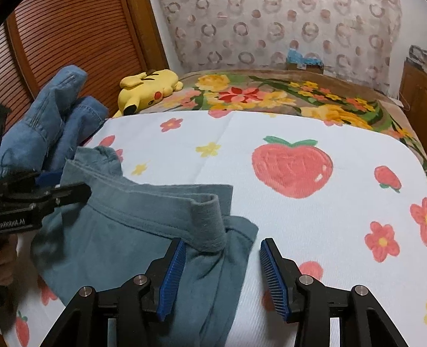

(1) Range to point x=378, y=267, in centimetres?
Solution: Approx. 8.4 centimetres
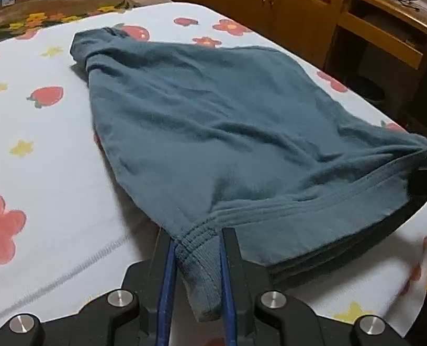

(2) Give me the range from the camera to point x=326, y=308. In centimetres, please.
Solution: Approx. 16.5 centimetres
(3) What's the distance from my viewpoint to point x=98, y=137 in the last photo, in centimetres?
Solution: Approx. 23.0 centimetres
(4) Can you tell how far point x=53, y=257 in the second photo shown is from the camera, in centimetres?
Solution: Approx. 16.0 centimetres
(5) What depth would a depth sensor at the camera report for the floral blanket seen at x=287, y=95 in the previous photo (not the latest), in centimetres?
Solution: Approx. 69.0 centimetres
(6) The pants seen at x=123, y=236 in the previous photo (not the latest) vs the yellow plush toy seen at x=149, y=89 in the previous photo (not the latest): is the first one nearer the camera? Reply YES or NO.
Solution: YES
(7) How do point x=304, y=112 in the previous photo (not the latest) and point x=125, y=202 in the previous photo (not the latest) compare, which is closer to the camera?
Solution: Point x=125, y=202 in the previous photo (not the latest)
